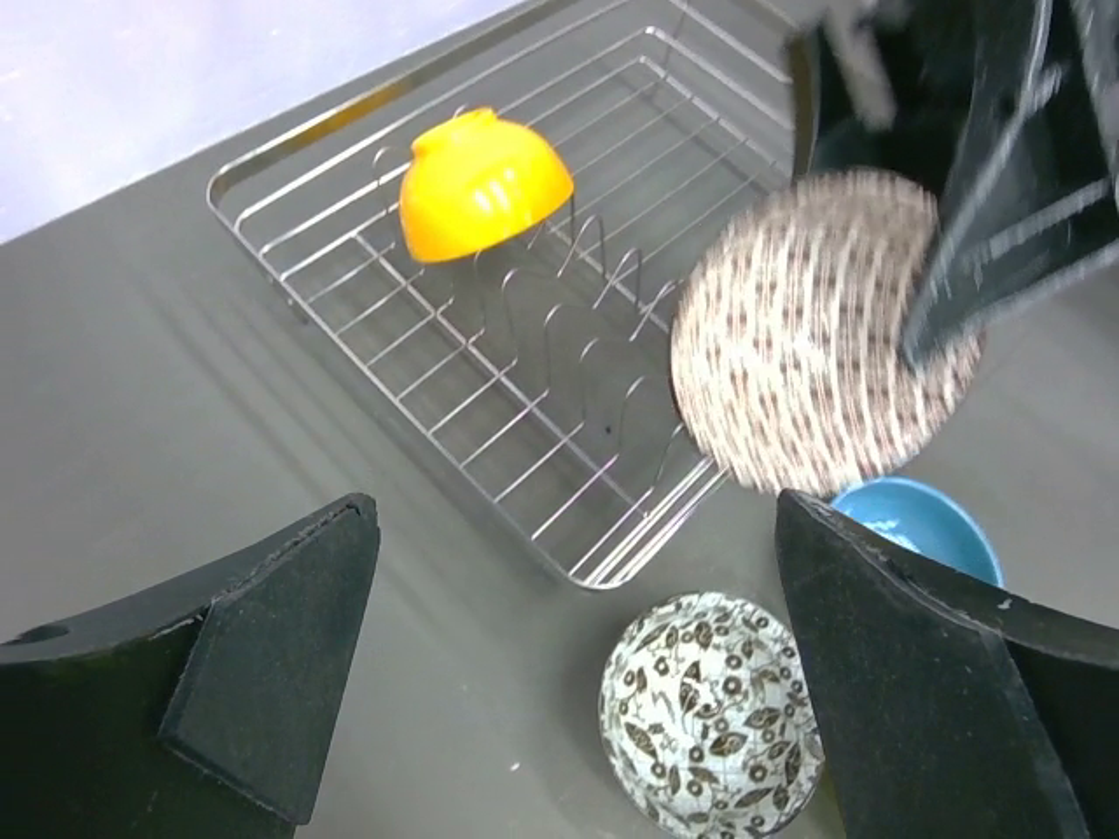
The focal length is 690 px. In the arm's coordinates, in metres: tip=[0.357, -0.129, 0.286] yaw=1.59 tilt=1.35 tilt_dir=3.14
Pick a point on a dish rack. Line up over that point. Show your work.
Dish rack: pixel (518, 357)
Going straight down, the gripper lands at: (530, 672)
Offset right in the image ≈ -0.014 m
Offset up in the image ≈ 0.202 m
Image right, in the arm's axes = (cos(yaw), sin(yaw)) = (cos(1.59), sin(1.59)) = (-0.019, 1.000)
Image up, in the arm's axes = (-sin(yaw), cos(yaw)) = (-1.000, -0.019)
Move = offset right · image right + offset up · image up = -0.014 · (-0.019, 1.000) + 0.202 · (-1.000, -0.019) = (-0.202, -0.018) m
New position = tip + move = (0.357, -0.129) + (-0.202, -0.018) = (0.155, -0.147) m
Distance to move = √((-0.202)² + (-0.018)²) = 0.203 m
Already lined up (within 0.02 m)? 0.203 ≥ 0.02, so no
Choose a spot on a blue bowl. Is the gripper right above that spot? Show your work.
Blue bowl: pixel (911, 514)
Going straight down, the gripper lands at: (530, 672)
Offset right in the image ≈ 0.238 m
Offset up in the image ≈ 0.095 m
Image right, in the arm's axes = (cos(yaw), sin(yaw)) = (cos(1.59), sin(1.59)) = (-0.019, 1.000)
Image up, in the arm's axes = (-sin(yaw), cos(yaw)) = (-1.000, -0.019)
Move = offset right · image right + offset up · image up = 0.238 · (-0.019, 1.000) + 0.095 · (-1.000, -0.019) = (-0.100, 0.236) m
New position = tip + move = (0.357, -0.129) + (-0.100, 0.236) = (0.257, 0.107) m
Distance to move = √((-0.100)² + 0.236²) = 0.256 m
Lined up (within 0.02 m)? 0.256 ≥ 0.02, so no
